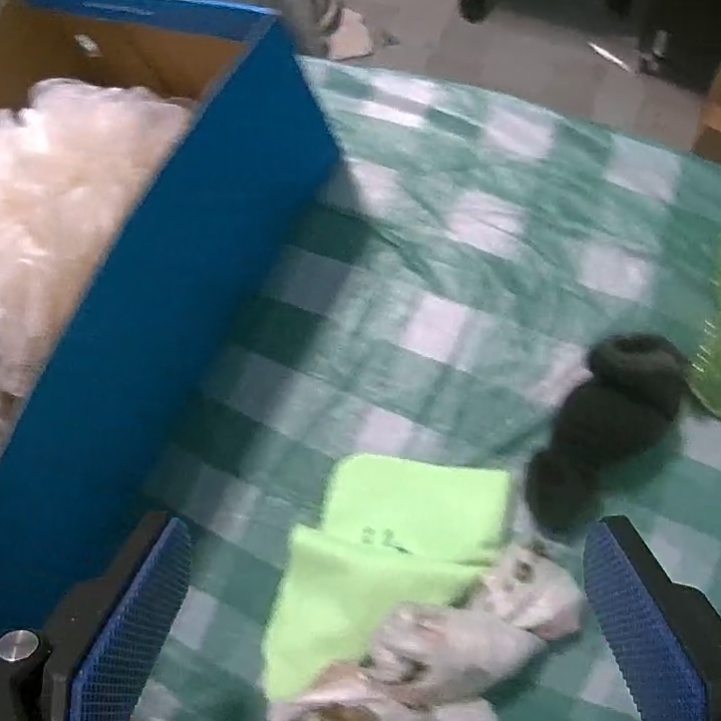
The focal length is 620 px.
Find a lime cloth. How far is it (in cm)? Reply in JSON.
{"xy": [451, 514], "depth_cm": 26.4}
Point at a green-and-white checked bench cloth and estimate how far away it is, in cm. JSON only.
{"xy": [485, 234], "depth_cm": 30.1}
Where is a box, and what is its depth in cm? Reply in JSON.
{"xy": [196, 248], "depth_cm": 25.6}
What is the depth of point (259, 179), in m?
0.274
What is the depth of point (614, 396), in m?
0.233
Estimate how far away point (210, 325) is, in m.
0.297
